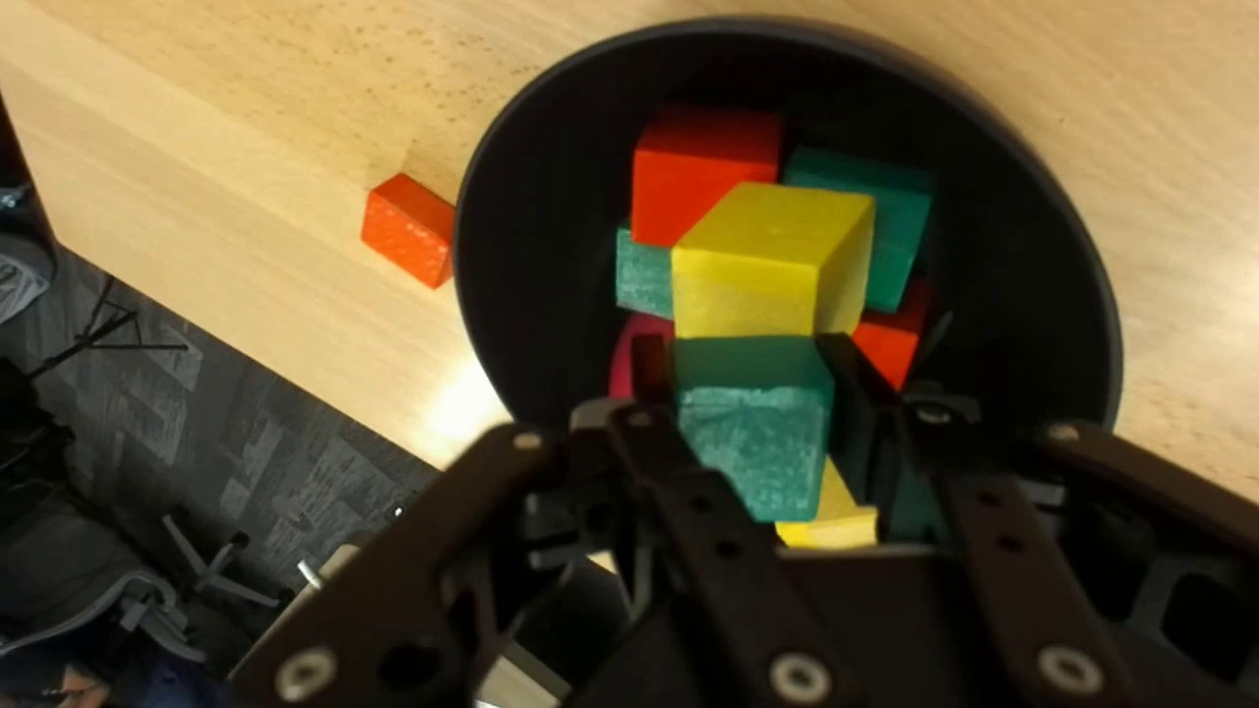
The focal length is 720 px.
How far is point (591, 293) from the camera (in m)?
0.256
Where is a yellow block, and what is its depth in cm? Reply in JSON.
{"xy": [771, 259], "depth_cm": 15.2}
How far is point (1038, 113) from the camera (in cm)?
18.2
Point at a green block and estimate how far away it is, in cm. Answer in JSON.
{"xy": [898, 185], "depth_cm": 17.9}
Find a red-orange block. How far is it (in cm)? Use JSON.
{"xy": [408, 219], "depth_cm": 27.3}
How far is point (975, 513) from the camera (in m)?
0.092
